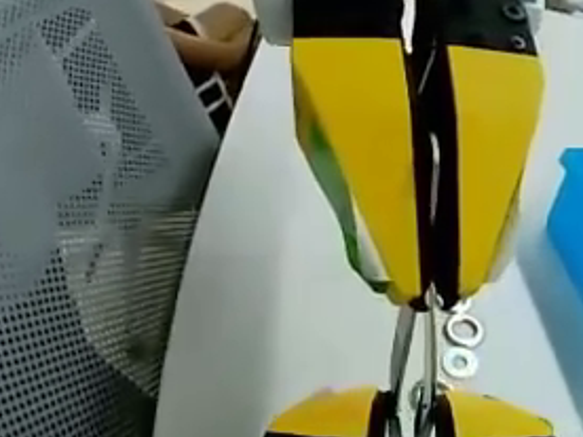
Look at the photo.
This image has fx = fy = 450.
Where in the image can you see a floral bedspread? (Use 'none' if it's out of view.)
none

Between pixel (562, 55) and pixel (476, 330), how far is it in metres?
0.49 meters

What distance is the white table located at (275, 311) from the camera at in metres? (Use 'none' if it's out of view.)
0.20 meters

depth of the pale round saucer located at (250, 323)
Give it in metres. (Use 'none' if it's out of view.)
none

